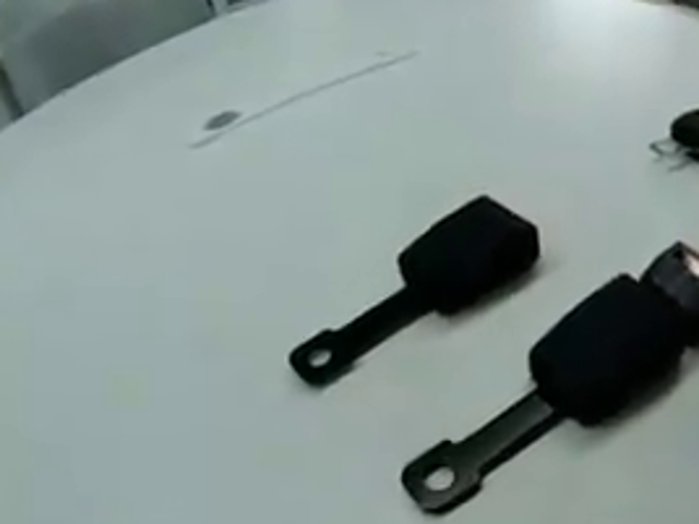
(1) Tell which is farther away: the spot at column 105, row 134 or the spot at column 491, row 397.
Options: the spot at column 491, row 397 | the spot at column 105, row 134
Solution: the spot at column 105, row 134
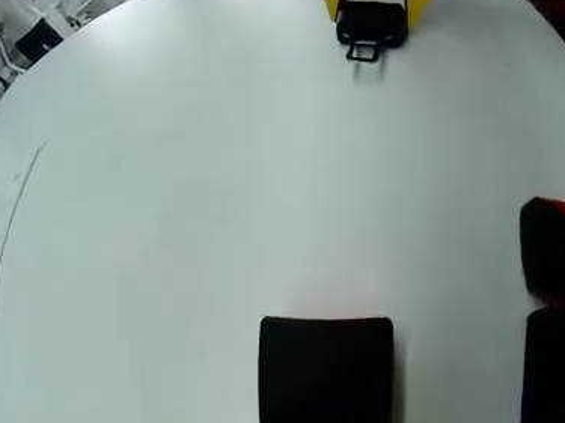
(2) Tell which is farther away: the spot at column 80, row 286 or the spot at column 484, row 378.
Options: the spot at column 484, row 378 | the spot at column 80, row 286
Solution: the spot at column 80, row 286
